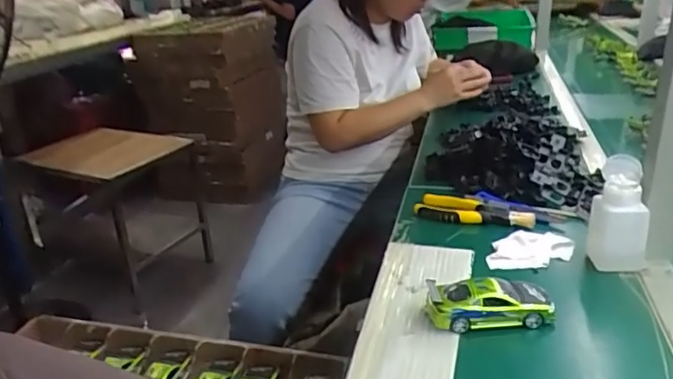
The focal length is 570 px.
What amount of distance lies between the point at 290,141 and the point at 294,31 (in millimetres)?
286

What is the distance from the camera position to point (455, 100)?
1240 mm

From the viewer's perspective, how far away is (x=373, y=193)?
134.2 centimetres

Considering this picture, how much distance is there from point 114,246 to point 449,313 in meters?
1.928

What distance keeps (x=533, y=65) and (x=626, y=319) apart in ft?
3.967

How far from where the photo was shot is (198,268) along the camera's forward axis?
2.179 m

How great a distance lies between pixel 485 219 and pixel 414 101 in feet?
1.599

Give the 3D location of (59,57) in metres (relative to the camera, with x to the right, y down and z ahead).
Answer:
(-1.105, -0.526, 2.260)

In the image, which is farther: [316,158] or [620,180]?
[316,158]

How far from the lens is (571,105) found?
1322mm

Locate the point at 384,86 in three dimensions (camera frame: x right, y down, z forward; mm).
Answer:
(113, -241, 1330)

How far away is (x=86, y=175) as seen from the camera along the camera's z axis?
1791 mm

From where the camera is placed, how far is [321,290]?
1235mm

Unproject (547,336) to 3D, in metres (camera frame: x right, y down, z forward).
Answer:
(0.219, 0.153, 0.587)

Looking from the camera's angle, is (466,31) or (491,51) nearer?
(491,51)

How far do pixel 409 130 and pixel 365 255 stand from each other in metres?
0.352

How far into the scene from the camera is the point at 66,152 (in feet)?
6.132

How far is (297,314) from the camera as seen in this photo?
3.802 feet

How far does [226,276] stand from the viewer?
85.68 inches

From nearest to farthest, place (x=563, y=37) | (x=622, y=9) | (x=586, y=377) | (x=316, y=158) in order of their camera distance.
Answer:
(x=586, y=377) < (x=316, y=158) < (x=622, y=9) < (x=563, y=37)

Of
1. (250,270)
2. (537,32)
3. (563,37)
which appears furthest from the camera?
(563,37)

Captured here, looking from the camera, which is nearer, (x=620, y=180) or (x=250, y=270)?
(x=620, y=180)

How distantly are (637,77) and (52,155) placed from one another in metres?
1.775
